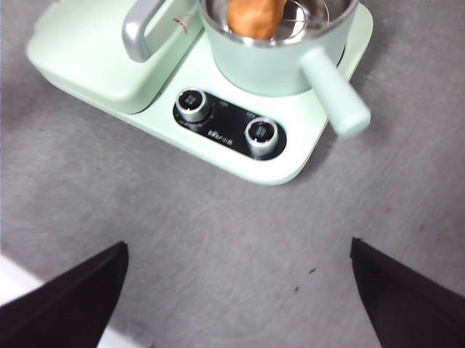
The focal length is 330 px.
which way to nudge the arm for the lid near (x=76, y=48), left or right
left
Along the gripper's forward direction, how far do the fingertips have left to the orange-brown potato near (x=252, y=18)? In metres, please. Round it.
0.24
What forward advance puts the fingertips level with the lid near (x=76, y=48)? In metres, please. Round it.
0.30
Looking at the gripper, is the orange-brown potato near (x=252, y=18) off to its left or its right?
right
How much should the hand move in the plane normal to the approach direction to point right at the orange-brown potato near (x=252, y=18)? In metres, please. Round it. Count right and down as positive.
[0.01, -0.10]
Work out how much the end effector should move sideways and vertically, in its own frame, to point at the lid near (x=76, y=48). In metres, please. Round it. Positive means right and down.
[-0.18, -0.07]
